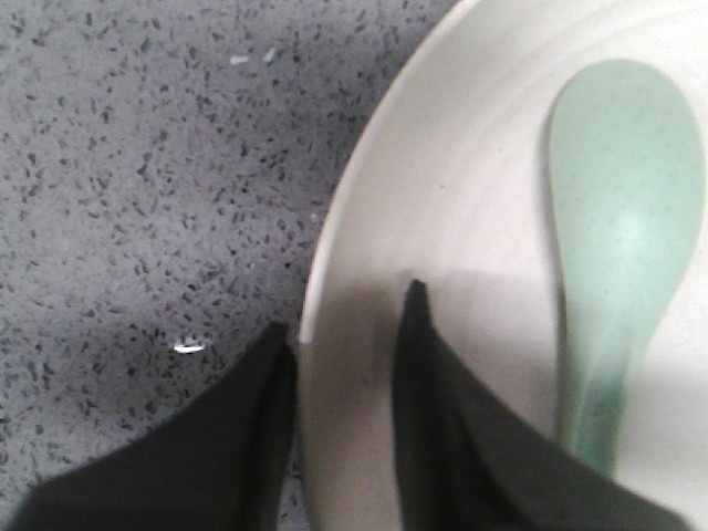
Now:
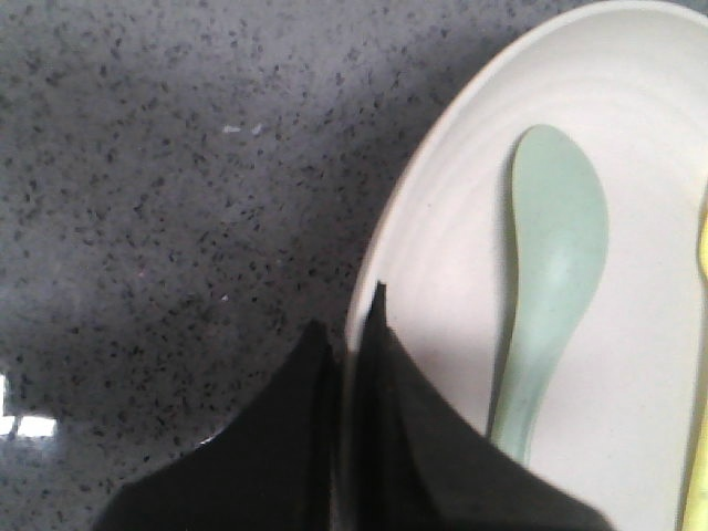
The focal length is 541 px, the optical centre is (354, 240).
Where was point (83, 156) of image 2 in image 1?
[78, 119]
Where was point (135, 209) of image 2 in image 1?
[139, 172]
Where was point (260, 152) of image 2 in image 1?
[276, 82]
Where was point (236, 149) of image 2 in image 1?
[246, 84]
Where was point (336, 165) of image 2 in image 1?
[377, 83]
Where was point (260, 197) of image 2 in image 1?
[282, 139]
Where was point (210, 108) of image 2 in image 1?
[211, 39]
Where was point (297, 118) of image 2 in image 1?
[318, 32]
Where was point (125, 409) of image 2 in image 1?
[152, 400]
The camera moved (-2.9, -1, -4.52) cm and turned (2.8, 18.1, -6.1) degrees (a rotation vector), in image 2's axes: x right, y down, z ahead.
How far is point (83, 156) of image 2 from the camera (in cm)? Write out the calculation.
Match in image 1: (78, 119)
Lens distortion: small
Corrected for the turn = (78, 119) rotated by (-2.8, -18.1, 6.1) degrees = (-164, 74)
Disparity in x = -164 - 83 = -247 px
Pixels from centre = -164 - 354 = -518 px
Depth = (focal length · move right - pixels from centre · move ahead) / disparity = (541 · (-2.9) - (-518) · (-4.52)) / (-247) = (-1568.9 - 2341.36) / (-247) = -3910.26 / (-247) = 15.8 cm
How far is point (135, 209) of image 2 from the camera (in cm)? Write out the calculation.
Match in image 1: (139, 172)
Lens distortion: small
Corrected for the turn = (139, 172) rotated by (-2.8, -18.1, 6.1) degrees = (-84, 151)
Disparity in x = -84 - 135 = -219 px
Pixels from centre = -84 - 354 = -438 px
Depth = (focal length · move right - pixels from centre · move ahead) / disparity = (541 · (-2.9) - (-438) · (-4.52)) / (-219) = (-1568.9 - 1979.76) / (-219) = -3548.66 / (-219) = 16.2 cm
